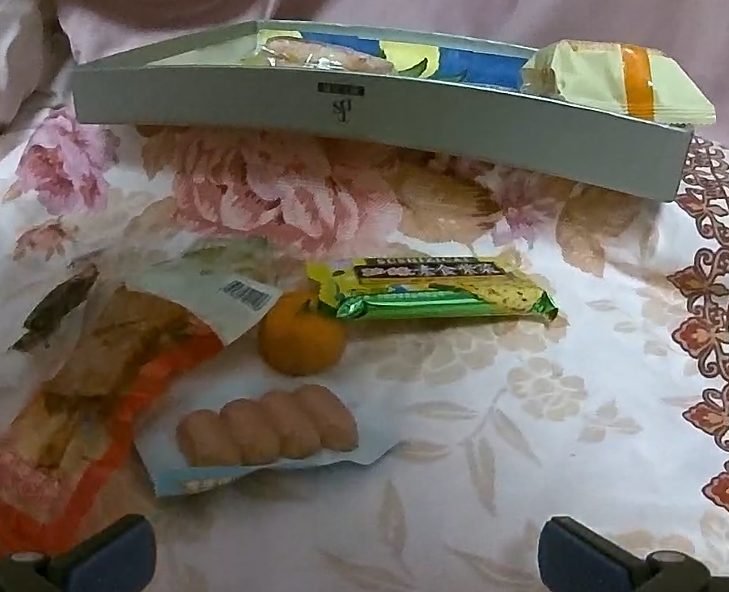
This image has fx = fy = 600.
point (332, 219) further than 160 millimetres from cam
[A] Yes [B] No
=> [A]
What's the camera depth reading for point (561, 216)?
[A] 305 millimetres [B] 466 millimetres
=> [A]
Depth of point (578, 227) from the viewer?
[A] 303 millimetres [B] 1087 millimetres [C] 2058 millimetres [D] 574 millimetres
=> [A]
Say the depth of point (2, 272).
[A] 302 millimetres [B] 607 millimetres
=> [A]
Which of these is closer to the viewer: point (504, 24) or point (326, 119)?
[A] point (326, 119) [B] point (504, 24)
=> [A]
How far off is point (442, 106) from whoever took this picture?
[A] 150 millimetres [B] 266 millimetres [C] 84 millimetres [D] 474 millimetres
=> [B]
